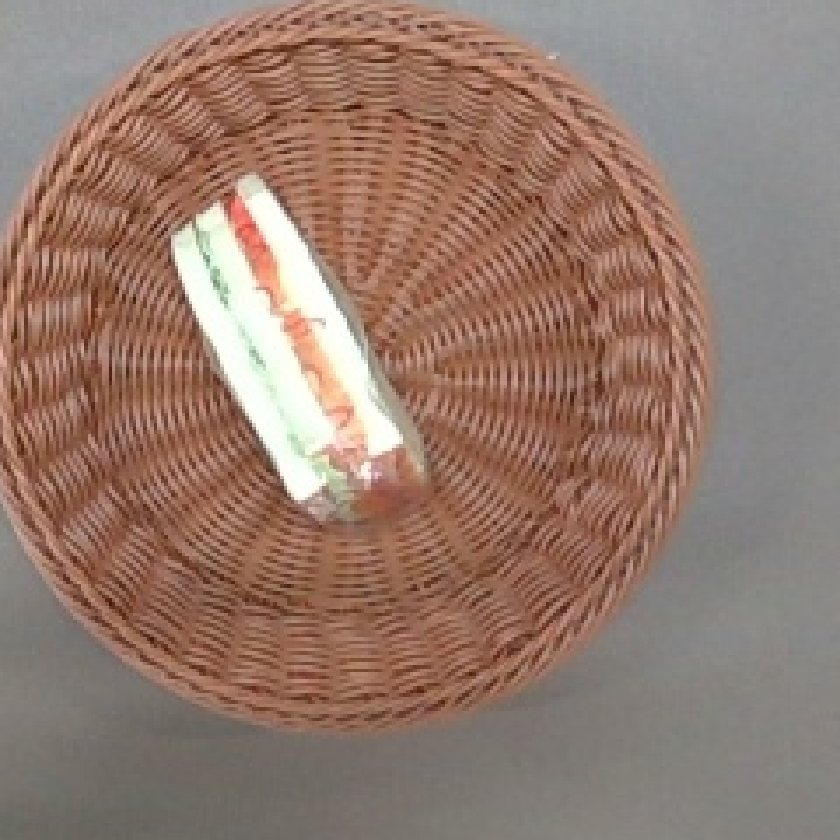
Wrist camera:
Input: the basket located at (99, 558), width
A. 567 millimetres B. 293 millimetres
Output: B
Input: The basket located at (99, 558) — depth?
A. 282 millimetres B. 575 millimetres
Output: B
